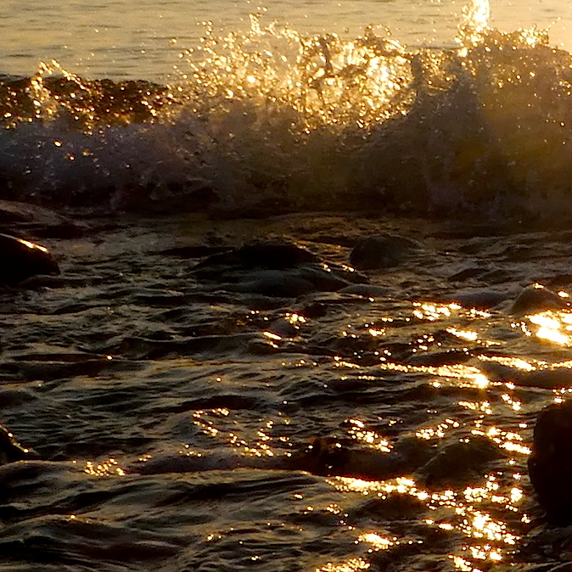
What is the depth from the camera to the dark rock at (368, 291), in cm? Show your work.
Opposite edges: (338, 290), (391, 294)
Real span across the view ≈ 24.6 cm
Span in the image = √((391 − 338)² + (294 − 290)²) = 53 px
Focal length ≈ 1270 px
Depth = focal length × real span ÷ span in the image = 1270 × 24.6 ÷ 53 = 589.5 cm
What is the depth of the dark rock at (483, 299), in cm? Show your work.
Opposite edges: (452, 298), (507, 298)
Real span across the view ≈ 25.3 cm
Span in the image = 507 − 452 = 55 px
Depth = focal length × real span ÷ span in the image = 1270 × 25.3 ÷ 55 = 584.2 cm
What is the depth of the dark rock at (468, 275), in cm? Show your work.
Opposite edges: (448, 280), (484, 268)
Real span across the view ≈ 19.2 cm
Span in the image = √((484 − 448)² + (280 − 268)²) = 38 px
Depth = focal length × real span ÷ span in the image = 1270 × 19.2 ÷ 38 = 641.7 cm
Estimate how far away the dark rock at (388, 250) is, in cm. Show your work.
Opposite edges: (350, 252), (418, 248)
Real span across the view ≈ 35.8 cm
Span in the image = √((418 − 350)² + (252 − 248)²) = 68 px
Depth = focal length × real span ÷ span in the image = 1270 × 35.8 ÷ 68 = 668.6 cm
